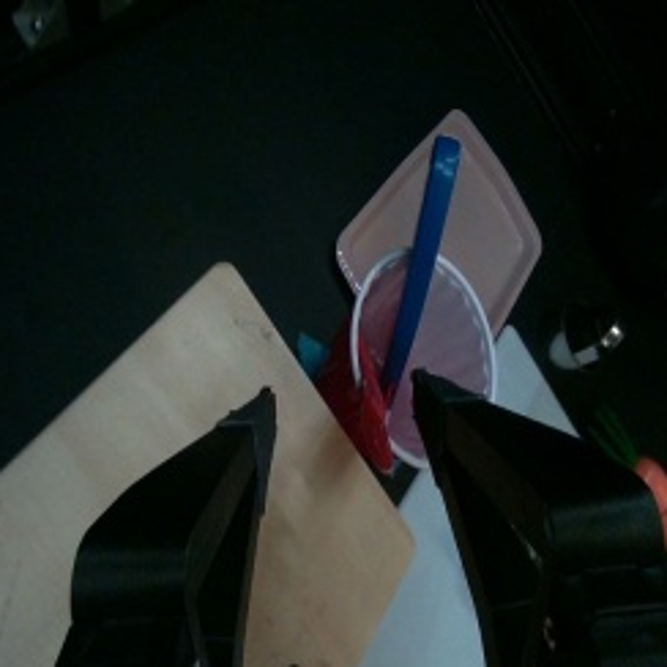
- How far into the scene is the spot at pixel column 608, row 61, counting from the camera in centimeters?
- 54.3 cm
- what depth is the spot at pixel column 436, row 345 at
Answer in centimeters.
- 28.5 cm
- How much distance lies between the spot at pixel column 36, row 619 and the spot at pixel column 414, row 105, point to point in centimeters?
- 39.8 cm
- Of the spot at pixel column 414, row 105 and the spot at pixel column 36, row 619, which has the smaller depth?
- the spot at pixel column 36, row 619
